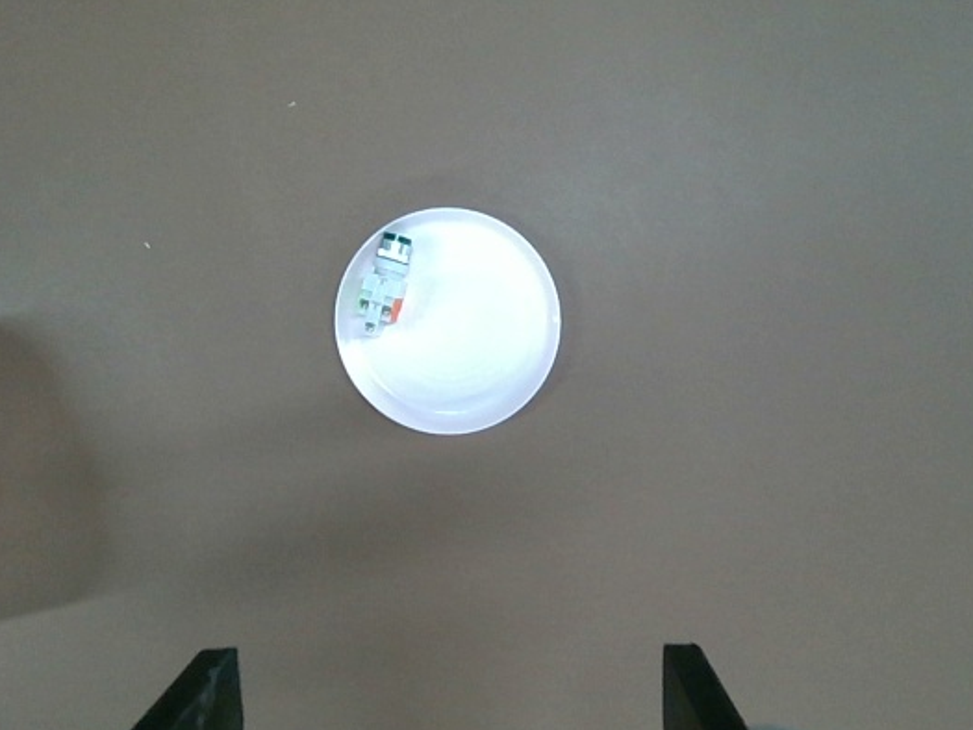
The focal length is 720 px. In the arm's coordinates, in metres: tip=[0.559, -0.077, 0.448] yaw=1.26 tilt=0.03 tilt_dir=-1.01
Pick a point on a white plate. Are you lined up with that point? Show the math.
White plate: at (467, 351)
Where the gripper would land: (491, 396)
Error right in the picture ≈ -0.020 m
Error up in the picture ≈ 0.039 m
Picture right, in the arm's axes = (cos(yaw), sin(yaw)) = (cos(1.26), sin(1.26)) = (0.306, 0.952)
Picture up, in the arm's axes = (-sin(yaw), cos(yaw)) = (-0.952, 0.306)
Move = error right × picture right + error up × picture up = -0.020 × (0.306, 0.952) + 0.039 × (-0.952, 0.306) = (-0.043, -0.007) m
Target = tip + move = (0.559, -0.077) + (-0.043, -0.007) = (0.516, -0.084) m
Distance to move = √((-0.043)² + (-0.007)²) = 0.044 m
Lined up (within 0.02 m)? 0.044 ≥ 0.02, so no
